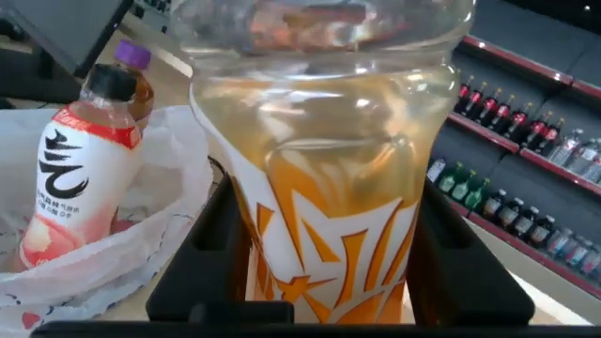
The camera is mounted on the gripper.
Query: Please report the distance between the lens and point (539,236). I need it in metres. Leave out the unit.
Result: 1.546
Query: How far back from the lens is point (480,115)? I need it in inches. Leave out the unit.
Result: 65.0
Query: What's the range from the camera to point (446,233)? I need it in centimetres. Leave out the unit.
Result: 8.6
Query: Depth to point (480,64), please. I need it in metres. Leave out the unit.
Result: 1.717
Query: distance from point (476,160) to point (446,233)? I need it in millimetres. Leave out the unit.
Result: 1976
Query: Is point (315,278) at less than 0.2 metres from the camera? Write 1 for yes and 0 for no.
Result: 1
